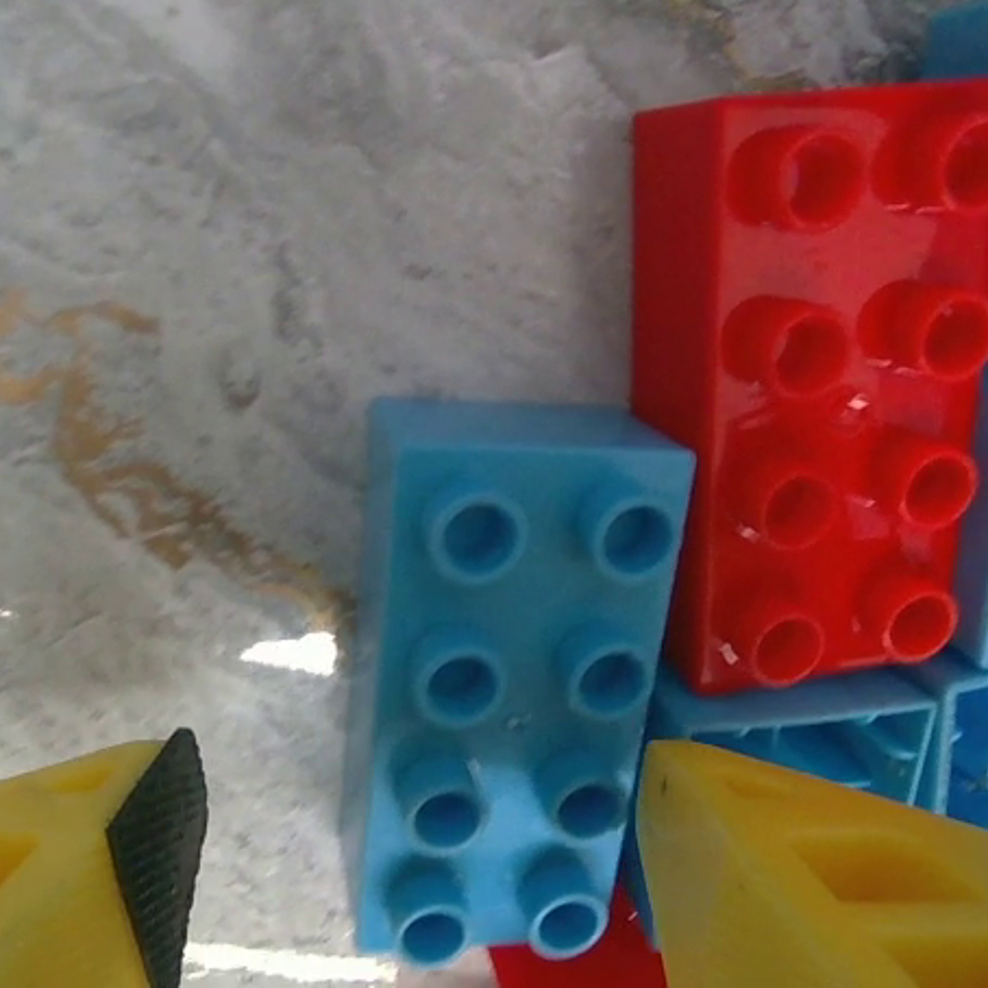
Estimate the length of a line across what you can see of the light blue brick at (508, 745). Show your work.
True size ~ 6.4 cm
Endpoints: (494, 944), (534, 406)
Size in the image = sqrt((534 - 494)**2 + (944 - 406)**2) = 539 px
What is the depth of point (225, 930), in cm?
11.9
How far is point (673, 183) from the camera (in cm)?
8.7
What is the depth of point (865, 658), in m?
0.098
